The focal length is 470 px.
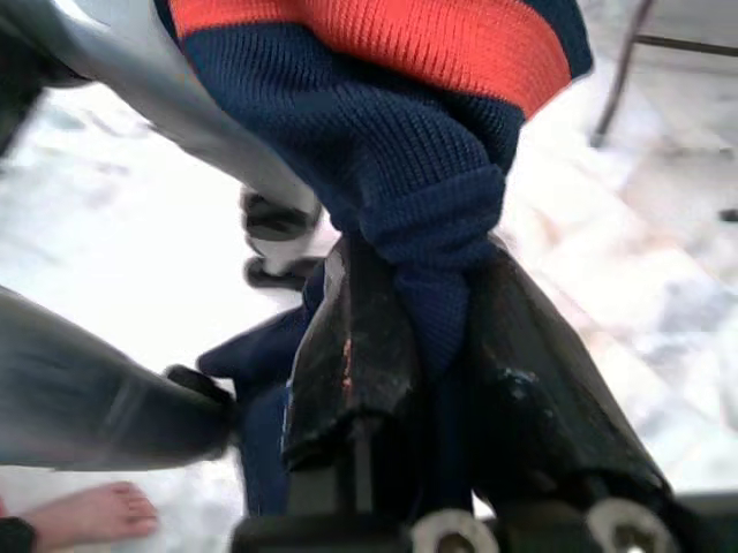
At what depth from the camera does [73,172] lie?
0.941m

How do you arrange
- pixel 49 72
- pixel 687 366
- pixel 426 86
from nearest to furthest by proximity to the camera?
pixel 426 86 → pixel 49 72 → pixel 687 366

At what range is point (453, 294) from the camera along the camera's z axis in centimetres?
6.2

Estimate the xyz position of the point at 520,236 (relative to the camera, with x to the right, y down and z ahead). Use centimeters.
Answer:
(31.2, -7.3, 96.9)

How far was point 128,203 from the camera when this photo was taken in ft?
3.056

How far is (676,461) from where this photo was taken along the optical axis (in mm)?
870

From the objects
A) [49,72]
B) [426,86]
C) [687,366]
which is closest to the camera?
[426,86]

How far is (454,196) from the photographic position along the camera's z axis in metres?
0.061

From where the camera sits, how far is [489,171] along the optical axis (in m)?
0.062

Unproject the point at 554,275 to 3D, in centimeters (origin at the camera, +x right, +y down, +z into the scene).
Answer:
(37.4, 0.9, 95.0)

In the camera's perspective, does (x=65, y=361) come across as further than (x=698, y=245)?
No

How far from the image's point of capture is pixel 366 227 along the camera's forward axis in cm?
6.5

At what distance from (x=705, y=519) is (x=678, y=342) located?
3.446 feet

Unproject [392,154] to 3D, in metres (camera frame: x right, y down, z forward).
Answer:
(0.003, -0.015, 0.061)

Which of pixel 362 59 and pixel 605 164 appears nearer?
pixel 362 59

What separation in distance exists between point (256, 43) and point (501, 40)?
0.113 feet

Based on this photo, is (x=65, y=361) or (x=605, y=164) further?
(x=605, y=164)

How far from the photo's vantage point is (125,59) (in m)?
0.232

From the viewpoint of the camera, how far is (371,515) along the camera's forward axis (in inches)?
2.49

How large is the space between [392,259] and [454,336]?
14mm

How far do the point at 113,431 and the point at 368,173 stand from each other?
29.0 cm

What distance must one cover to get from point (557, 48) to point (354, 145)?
0.114 feet
